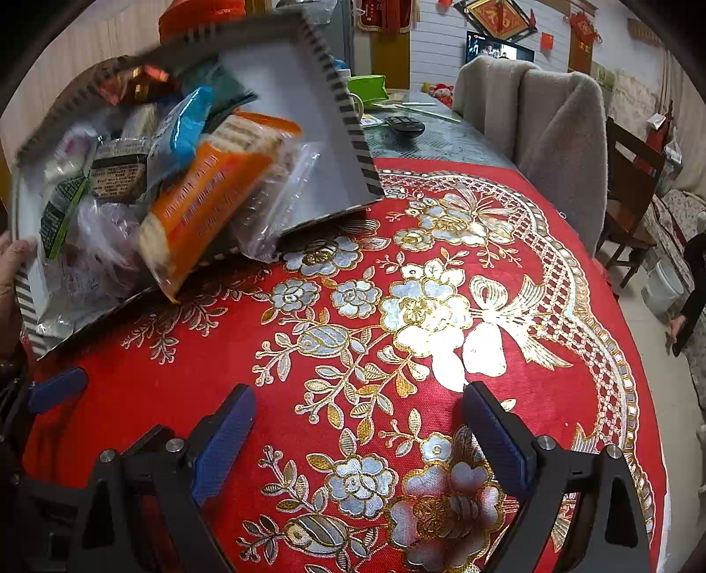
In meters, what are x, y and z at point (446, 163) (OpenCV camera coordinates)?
(0.110, -0.179, 0.277)

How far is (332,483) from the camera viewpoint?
0.098 m

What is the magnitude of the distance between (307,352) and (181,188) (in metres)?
0.112

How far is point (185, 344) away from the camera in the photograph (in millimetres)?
141

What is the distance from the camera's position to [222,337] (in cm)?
14.3

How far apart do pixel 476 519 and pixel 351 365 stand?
0.095 metres

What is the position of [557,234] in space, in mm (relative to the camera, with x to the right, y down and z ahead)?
(186, -72, 191)

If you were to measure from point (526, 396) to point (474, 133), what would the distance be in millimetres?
481

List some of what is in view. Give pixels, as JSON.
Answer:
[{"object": "striped cardboard tray", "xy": [335, 88]}]

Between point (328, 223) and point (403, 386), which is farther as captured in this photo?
point (328, 223)

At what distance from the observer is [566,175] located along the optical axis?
23.2 cm

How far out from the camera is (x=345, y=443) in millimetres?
108

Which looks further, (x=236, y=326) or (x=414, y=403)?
(x=236, y=326)

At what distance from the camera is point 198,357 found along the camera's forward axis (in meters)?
0.135

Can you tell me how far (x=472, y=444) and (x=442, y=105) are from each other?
2.720ft

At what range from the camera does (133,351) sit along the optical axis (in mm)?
138

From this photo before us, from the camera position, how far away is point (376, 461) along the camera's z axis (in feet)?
0.336

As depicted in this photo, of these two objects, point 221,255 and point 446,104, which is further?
point 446,104
